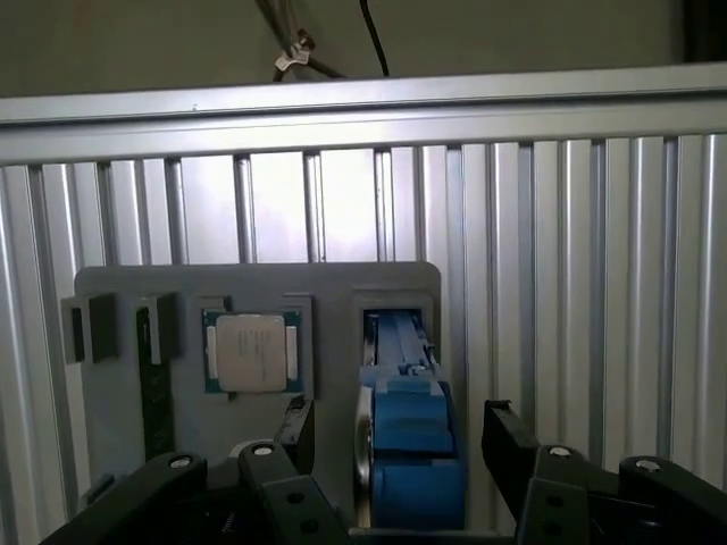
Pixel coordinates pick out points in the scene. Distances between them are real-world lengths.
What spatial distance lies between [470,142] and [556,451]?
0.183m

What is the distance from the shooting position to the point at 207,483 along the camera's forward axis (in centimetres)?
10.1

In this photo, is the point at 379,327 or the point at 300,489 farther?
the point at 379,327

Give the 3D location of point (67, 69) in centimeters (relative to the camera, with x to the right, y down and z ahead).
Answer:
(-67.5, -47.9, 101.7)

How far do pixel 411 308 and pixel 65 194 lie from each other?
0.205 meters

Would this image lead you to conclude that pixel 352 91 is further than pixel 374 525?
Yes

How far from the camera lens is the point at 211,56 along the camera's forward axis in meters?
1.003

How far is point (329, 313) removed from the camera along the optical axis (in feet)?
0.812

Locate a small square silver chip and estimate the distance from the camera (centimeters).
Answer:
(251, 351), 23.7 centimeters

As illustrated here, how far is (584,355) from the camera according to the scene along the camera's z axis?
10.12 inches

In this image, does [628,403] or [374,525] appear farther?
[628,403]

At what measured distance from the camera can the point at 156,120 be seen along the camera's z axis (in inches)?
9.83

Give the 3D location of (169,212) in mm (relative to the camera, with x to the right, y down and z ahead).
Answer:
(-109, -37, 252)

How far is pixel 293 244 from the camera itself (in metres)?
0.252

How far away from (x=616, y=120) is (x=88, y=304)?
11.82 inches

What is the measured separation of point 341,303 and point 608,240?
155 mm

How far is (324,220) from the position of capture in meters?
0.253

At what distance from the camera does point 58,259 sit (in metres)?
0.255
